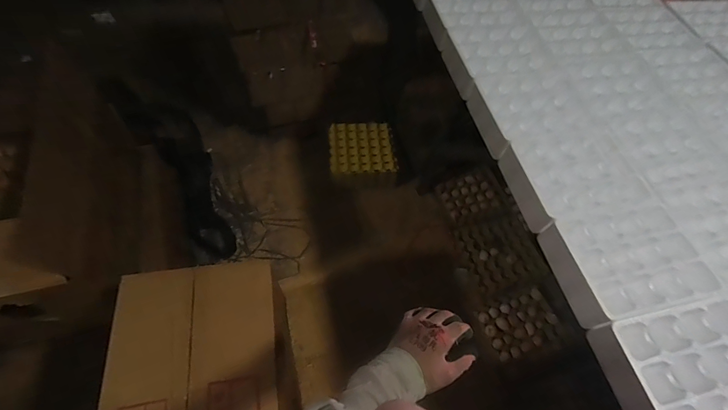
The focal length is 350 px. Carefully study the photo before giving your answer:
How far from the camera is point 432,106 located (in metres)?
1.573

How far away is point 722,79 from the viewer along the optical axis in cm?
91.5

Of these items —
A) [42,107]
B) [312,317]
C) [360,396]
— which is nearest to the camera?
[360,396]

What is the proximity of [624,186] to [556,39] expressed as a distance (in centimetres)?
49.1

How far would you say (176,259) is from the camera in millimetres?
1213

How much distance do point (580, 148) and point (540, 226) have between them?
0.746ft

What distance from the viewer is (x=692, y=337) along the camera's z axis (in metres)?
0.551

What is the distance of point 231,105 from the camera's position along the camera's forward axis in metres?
1.488

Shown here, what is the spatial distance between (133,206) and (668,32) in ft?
5.504

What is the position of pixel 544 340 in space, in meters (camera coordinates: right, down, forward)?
(0.670, 0.501, 1.298)

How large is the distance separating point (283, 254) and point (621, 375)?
3.903 feet

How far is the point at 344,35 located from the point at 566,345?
1.409 m

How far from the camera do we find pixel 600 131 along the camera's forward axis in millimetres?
765

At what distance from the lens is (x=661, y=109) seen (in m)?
0.813

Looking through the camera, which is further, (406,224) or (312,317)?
(406,224)

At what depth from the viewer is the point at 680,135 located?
2.581 feet

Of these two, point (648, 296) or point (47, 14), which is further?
point (47, 14)

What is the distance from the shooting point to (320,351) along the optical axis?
4.164 feet

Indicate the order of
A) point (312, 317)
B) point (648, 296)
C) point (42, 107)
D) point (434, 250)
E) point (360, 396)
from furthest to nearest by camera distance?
point (434, 250), point (312, 317), point (42, 107), point (648, 296), point (360, 396)

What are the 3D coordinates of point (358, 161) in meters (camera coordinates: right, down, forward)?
(-0.024, -0.194, 1.551)

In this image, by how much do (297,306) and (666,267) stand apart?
1085 mm

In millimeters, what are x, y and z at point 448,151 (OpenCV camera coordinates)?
(383, -241, 1585)

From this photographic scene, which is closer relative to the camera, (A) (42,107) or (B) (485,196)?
(A) (42,107)
